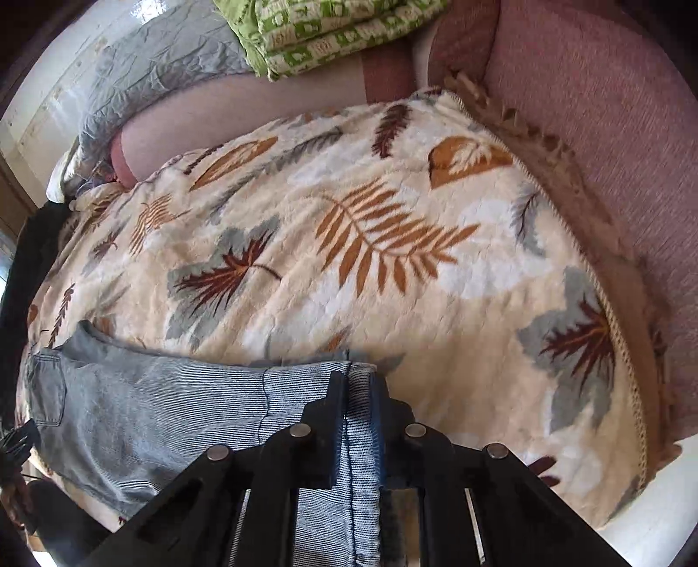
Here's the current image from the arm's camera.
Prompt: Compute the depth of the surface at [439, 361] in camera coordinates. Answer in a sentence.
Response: The range from the camera to the surface at [439, 361] is 17.9 centimeters.

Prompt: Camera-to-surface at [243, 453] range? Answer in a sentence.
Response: The estimated depth of the surface at [243, 453] from the camera is 6.7 centimeters.

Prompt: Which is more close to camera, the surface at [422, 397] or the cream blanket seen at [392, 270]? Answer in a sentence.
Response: Of the two, the surface at [422, 397] and the cream blanket seen at [392, 270], the one nearest the camera is the surface at [422, 397].

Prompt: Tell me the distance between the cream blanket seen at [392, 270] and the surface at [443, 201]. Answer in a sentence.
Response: In the real scene, the cream blanket seen at [392, 270] and the surface at [443, 201] are separated by 10.8 centimeters, point to point.

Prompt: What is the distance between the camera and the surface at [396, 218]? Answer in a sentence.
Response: The range from the camera to the surface at [396, 218] is 25.3 centimeters.

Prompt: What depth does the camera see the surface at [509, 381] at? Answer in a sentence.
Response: Relative to the camera, the surface at [509, 381] sits at a depth of 16.1 centimeters.

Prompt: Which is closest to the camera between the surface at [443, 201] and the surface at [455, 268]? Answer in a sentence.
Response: For the surface at [443, 201] versus the surface at [455, 268], closer to the camera is the surface at [455, 268].

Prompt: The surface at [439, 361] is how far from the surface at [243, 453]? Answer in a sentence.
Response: The real-world distance between the surface at [243, 453] and the surface at [439, 361] is approximately 14.6 centimeters.

